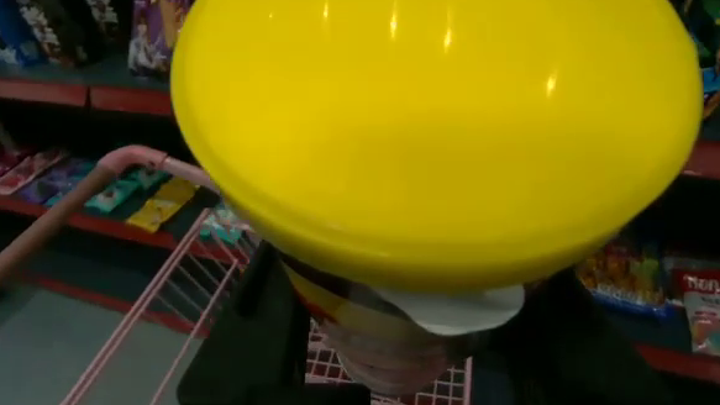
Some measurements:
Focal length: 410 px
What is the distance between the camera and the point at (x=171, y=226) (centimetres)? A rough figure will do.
104 centimetres

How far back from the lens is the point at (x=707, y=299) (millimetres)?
684 millimetres

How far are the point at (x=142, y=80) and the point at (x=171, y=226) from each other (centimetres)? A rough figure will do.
40 centimetres

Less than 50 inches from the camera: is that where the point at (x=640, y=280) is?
yes

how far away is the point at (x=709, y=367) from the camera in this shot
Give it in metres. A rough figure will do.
0.65 metres

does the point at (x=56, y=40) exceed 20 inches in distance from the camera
yes

